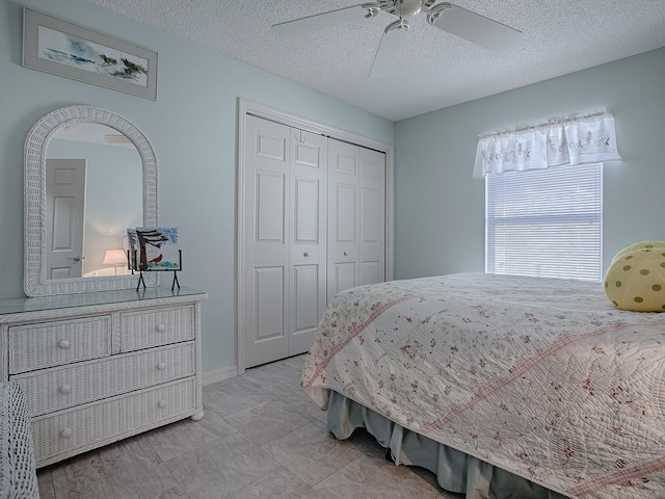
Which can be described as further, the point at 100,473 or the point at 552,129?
the point at 552,129

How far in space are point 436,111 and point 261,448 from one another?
356 cm

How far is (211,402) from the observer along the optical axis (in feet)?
7.68

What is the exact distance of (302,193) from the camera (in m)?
3.34

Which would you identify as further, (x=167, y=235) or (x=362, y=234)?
(x=362, y=234)

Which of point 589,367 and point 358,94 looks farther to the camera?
point 358,94

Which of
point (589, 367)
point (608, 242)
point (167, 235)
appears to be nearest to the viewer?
point (589, 367)

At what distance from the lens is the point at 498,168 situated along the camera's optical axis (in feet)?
11.0

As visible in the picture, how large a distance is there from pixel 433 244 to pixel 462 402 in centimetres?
264

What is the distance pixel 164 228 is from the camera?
218 cm

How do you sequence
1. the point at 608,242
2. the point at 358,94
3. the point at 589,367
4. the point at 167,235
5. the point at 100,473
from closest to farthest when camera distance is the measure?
the point at 589,367, the point at 100,473, the point at 167,235, the point at 608,242, the point at 358,94

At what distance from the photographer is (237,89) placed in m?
2.83

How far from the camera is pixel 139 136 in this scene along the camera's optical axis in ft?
7.56

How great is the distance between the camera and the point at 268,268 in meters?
3.10

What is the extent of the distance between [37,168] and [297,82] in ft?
6.92

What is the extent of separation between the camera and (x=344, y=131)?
144 inches

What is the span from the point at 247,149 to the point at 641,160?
304 cm

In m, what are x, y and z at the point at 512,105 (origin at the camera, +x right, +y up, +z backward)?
(1.68, 1.34, -3.31)

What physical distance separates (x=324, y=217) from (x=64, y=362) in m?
2.36

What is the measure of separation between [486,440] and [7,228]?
8.21 ft

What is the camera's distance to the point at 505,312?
4.72ft

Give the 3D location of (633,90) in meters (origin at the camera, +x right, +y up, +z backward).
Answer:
(2.29, 1.20, -2.69)

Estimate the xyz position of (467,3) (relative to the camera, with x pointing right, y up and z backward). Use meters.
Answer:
(0.81, 1.47, -2.12)
